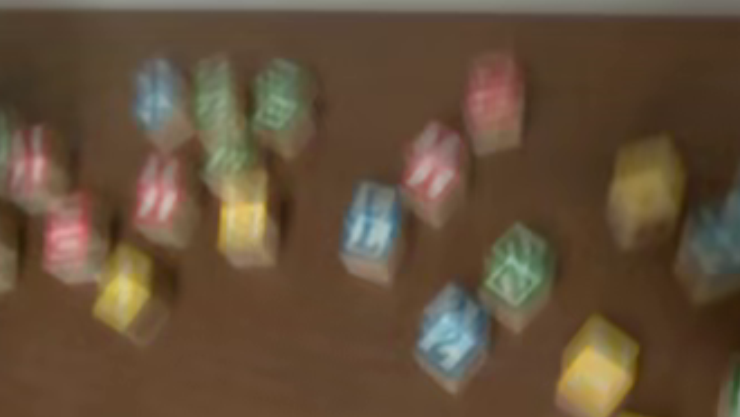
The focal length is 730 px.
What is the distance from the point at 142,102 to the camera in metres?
0.54

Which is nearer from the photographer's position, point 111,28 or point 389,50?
point 389,50

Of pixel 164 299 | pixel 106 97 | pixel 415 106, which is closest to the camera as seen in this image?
pixel 164 299

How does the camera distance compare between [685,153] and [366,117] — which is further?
[366,117]

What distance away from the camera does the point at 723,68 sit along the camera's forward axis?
1.587 ft

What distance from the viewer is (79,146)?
1.864 feet

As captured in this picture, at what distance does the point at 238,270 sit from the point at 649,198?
0.854 ft

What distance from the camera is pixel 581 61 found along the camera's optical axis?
0.51 m

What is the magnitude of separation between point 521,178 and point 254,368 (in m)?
0.21

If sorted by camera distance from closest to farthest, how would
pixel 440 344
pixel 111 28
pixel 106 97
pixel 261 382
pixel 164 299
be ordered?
pixel 440 344
pixel 261 382
pixel 164 299
pixel 106 97
pixel 111 28

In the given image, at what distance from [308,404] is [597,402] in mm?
166

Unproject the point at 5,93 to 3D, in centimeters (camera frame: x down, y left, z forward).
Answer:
(-9.6, 30.5, 61.6)

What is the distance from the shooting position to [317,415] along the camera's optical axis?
0.42 metres

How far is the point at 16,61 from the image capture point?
24.90 inches

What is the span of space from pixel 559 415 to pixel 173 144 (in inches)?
12.99

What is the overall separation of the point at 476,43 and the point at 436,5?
0.158 feet

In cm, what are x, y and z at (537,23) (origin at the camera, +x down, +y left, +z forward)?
(-13.4, -12.2, 53.4)

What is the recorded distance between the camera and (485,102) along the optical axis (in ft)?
1.54

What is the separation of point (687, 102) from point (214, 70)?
34.4 centimetres

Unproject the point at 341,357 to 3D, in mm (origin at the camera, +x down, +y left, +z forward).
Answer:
(91, 17, 438)

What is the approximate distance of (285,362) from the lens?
445 millimetres

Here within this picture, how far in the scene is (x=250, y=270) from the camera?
1.580 feet

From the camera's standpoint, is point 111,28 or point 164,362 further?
point 111,28
